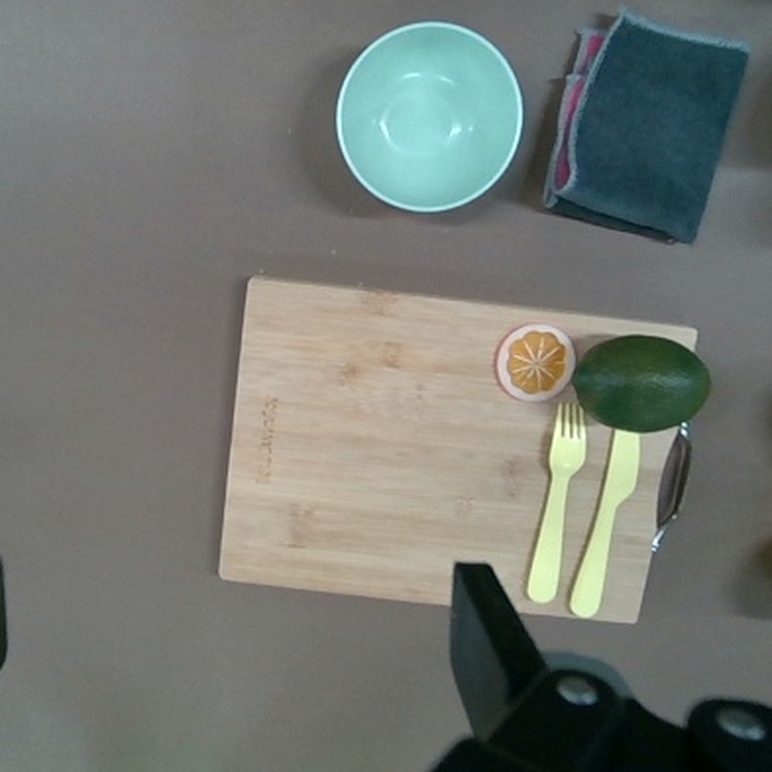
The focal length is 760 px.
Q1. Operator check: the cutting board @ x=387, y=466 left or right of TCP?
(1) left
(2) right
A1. (2) right

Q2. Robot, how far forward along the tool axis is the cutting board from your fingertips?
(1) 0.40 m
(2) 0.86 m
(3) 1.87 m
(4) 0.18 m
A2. (1) 0.40 m

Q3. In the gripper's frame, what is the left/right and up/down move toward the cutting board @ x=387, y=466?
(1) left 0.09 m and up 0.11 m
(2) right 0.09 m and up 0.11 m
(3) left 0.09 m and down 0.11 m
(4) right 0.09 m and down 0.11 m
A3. (4) right 0.09 m and down 0.11 m

